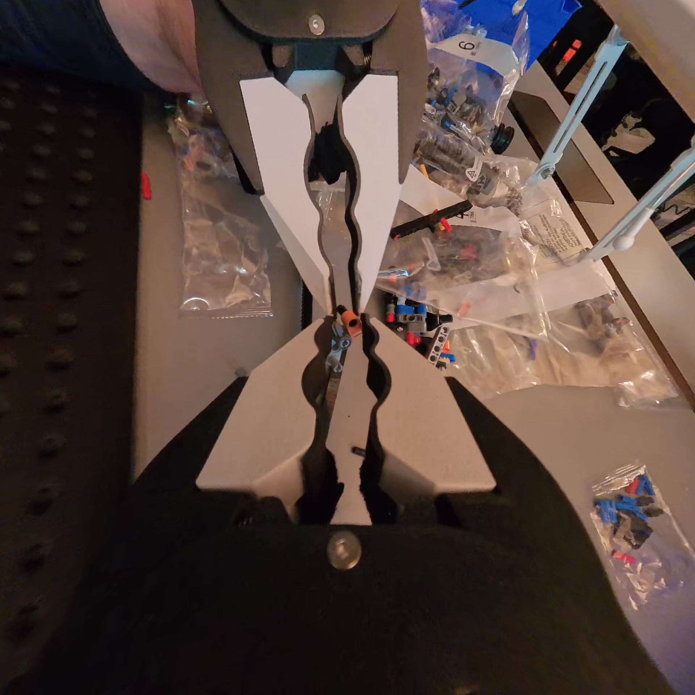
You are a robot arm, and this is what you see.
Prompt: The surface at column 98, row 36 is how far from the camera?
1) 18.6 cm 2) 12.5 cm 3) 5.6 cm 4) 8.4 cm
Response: 1

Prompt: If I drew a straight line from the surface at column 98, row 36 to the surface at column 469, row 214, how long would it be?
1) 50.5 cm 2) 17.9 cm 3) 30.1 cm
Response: 3

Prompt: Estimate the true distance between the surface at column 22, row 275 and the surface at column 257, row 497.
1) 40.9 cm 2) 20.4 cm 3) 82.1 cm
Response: 2

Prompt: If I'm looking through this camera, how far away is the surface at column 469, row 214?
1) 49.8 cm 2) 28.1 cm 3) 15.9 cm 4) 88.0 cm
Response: 2

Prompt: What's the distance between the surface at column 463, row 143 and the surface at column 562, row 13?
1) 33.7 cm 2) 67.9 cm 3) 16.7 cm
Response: 1

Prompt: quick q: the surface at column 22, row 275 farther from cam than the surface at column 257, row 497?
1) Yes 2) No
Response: 1

